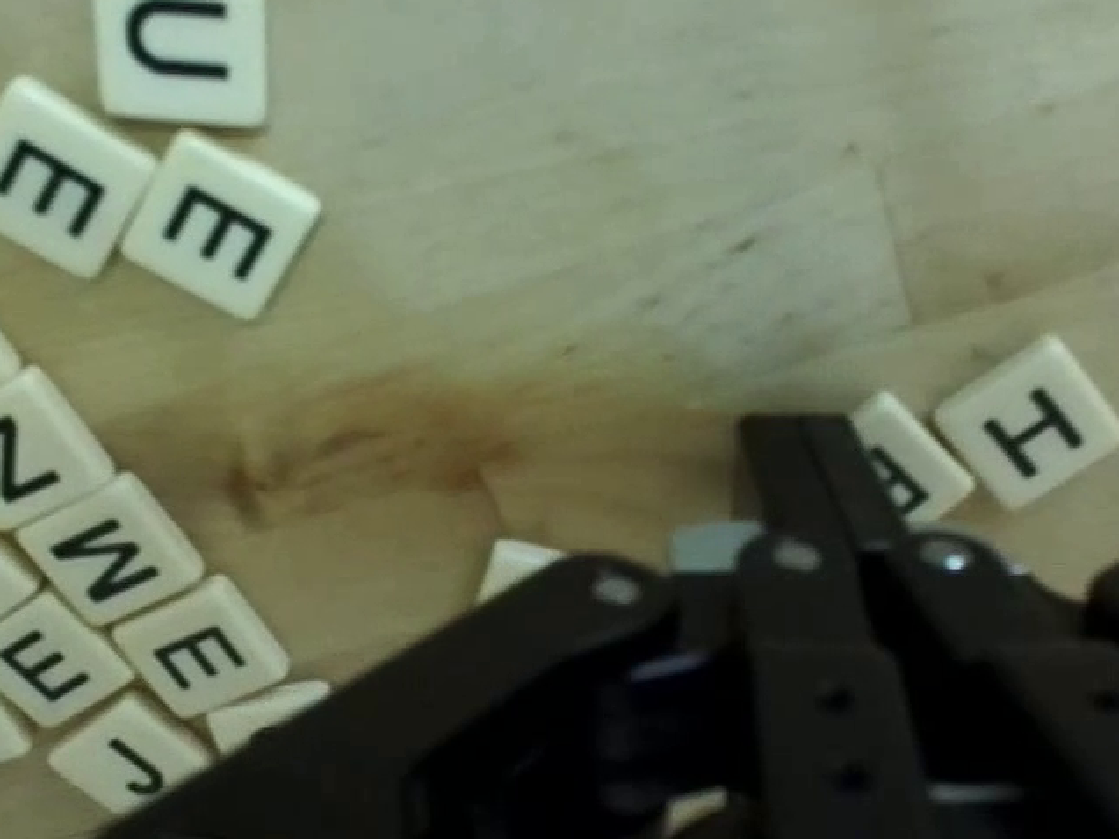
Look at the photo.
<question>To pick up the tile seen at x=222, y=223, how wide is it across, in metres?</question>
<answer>Close to 0.019 metres.</answer>
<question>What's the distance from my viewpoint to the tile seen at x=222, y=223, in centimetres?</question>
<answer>The tile seen at x=222, y=223 sits about 15.5 centimetres away.</answer>
